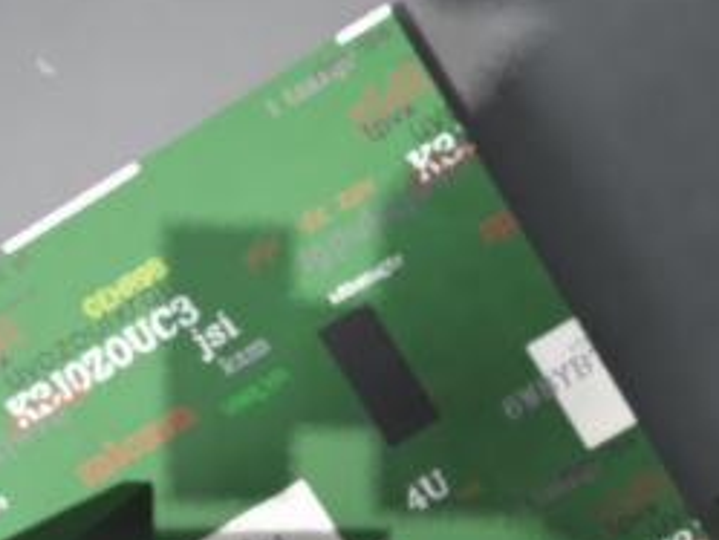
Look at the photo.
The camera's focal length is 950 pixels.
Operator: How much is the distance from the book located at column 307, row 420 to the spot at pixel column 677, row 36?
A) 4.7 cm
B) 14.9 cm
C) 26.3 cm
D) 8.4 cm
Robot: D
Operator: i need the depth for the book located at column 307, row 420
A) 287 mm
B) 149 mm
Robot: B
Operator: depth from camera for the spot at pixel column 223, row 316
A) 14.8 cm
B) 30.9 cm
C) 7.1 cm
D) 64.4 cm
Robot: A
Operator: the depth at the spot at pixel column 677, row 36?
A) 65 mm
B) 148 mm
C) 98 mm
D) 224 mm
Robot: B
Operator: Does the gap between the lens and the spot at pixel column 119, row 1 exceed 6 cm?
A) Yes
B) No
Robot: A
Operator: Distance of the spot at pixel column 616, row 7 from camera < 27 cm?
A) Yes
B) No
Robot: A
